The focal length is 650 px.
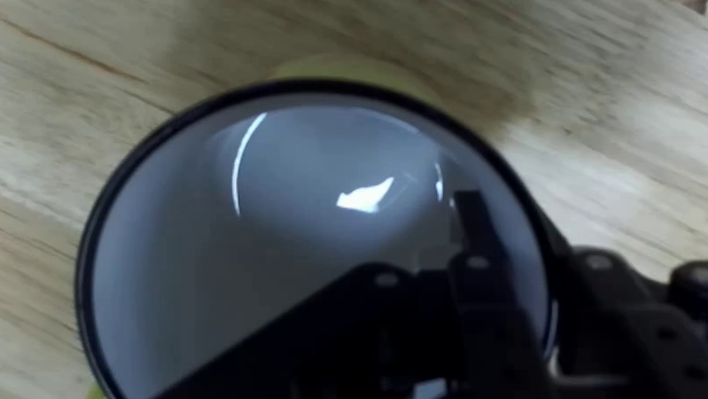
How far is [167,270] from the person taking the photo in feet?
0.56

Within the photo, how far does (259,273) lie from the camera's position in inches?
8.01

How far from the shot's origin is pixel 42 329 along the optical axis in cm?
23.8

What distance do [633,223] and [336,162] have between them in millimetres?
101

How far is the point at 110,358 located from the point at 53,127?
99 millimetres

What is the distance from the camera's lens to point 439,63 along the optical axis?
0.655 feet

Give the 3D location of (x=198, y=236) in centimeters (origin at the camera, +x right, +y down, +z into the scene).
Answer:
(-4.4, 1.0, 18.7)

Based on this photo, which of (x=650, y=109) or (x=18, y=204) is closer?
(x=650, y=109)

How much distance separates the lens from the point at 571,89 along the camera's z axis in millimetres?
200

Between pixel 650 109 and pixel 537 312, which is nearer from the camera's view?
pixel 537 312

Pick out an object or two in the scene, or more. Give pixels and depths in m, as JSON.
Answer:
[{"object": "cup", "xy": [291, 192], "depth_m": 0.208}]

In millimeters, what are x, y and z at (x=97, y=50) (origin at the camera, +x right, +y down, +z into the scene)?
(-80, -47, 203)

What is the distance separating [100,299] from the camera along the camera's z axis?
0.14 meters

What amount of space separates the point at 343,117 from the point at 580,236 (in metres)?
0.09

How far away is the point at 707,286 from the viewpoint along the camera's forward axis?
0.379ft

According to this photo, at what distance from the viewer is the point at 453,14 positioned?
194mm

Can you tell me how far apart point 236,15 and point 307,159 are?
4.9 cm
